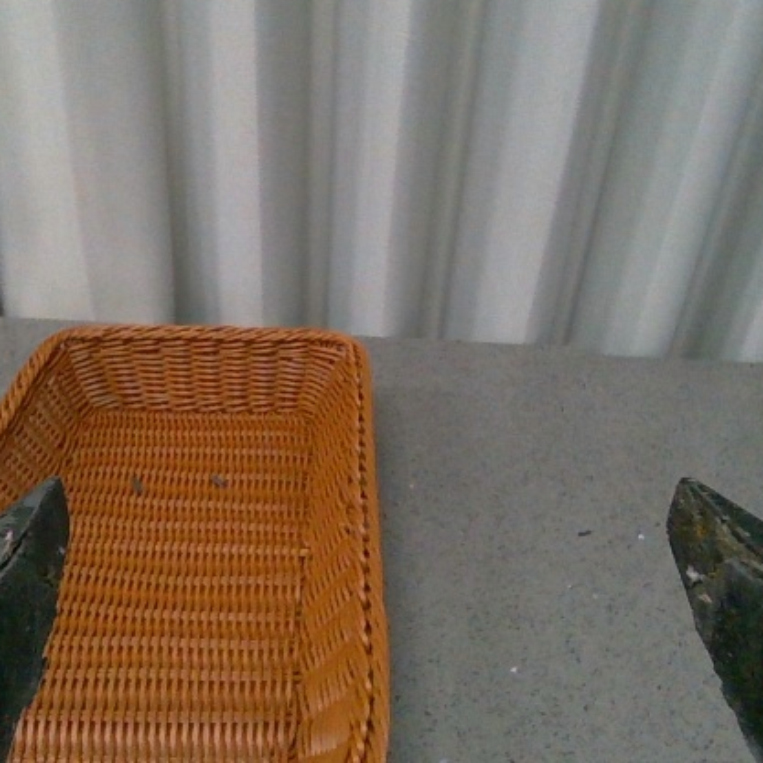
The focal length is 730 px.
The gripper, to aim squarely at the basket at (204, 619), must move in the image down.
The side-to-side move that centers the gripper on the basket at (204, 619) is 5.8 cm to the left.
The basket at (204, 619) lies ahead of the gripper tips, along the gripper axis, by 19.2 cm.
